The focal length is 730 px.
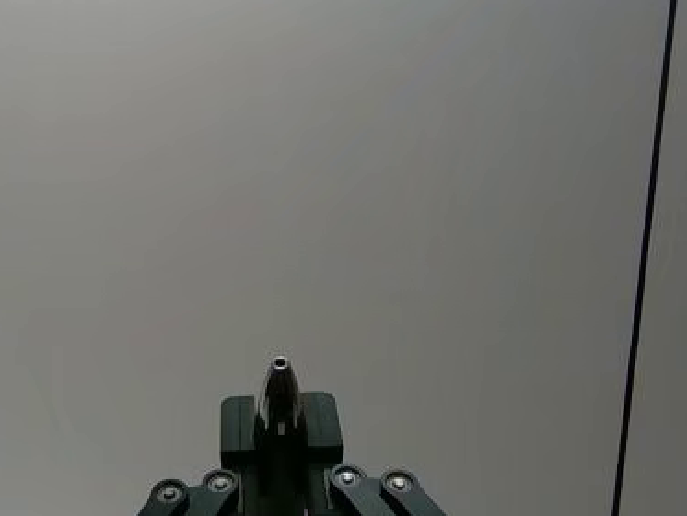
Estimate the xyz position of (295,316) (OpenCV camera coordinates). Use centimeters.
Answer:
(-3.7, 4.3, 55.5)

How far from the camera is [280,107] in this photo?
1.823 feet

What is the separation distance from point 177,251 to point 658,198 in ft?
1.146

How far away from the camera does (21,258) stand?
1.968 ft

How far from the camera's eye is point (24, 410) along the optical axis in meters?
0.602

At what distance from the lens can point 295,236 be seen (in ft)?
1.820

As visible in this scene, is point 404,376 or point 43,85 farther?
point 43,85

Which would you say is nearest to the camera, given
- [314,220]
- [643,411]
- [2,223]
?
[643,411]

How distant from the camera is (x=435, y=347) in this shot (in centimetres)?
53.4

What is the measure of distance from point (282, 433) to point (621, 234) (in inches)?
15.81

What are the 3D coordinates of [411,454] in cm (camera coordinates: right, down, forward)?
(4.7, 13.9, 53.7)

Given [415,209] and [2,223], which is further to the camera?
[2,223]

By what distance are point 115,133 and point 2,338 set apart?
8.01 inches

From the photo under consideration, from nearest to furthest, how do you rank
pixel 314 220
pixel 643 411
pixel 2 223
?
pixel 643 411 < pixel 314 220 < pixel 2 223

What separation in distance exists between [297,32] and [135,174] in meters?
0.175

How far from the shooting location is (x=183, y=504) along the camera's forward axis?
0.480 ft

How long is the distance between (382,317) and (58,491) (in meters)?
0.311

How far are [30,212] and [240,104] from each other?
0.209 metres

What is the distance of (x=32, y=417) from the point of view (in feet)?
1.972

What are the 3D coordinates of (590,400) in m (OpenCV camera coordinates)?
(0.162, 0.094, 0.512)

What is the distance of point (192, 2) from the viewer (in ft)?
1.862

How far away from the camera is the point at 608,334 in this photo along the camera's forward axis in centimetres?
51.0

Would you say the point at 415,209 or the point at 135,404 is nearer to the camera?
the point at 415,209
